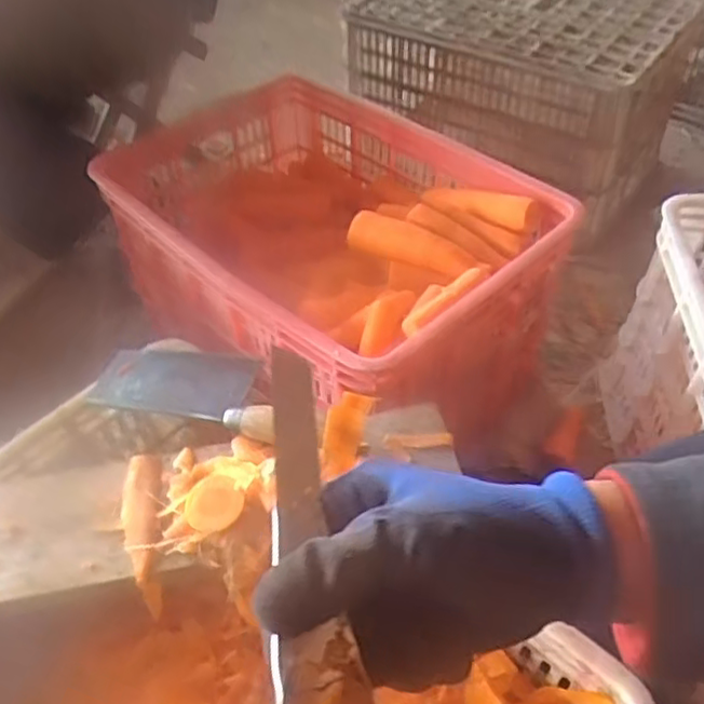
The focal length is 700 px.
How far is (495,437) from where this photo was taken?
907mm

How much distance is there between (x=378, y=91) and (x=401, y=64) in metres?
0.059

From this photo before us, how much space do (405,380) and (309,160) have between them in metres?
0.516

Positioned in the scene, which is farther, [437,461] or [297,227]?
[297,227]

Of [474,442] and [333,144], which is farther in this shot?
[333,144]

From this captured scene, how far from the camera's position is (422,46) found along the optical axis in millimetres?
1098

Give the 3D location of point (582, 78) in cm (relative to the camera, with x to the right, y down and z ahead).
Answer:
(30.5, -36.2, 92.3)

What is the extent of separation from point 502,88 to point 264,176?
0.384m

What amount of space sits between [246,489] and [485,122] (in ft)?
2.776

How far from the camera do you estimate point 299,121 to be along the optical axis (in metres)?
1.008

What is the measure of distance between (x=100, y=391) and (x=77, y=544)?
14.8 centimetres

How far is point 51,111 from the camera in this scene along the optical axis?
1181 mm

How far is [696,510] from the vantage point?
277mm

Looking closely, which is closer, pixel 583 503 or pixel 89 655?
pixel 583 503

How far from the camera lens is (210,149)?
53.53 inches

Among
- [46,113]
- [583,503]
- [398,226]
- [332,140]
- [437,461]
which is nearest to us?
[583,503]

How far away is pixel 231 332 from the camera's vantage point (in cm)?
79.1

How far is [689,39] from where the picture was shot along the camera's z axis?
1.132 m

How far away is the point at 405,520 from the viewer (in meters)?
0.264

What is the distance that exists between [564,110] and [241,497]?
32.41 inches

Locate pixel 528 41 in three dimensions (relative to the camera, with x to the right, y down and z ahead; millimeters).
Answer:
(240, -421, 948)

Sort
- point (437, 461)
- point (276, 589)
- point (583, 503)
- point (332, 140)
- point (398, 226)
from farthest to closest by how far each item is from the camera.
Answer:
point (332, 140) → point (398, 226) → point (437, 461) → point (583, 503) → point (276, 589)

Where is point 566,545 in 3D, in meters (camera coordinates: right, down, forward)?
(0.086, 0.077, 0.279)
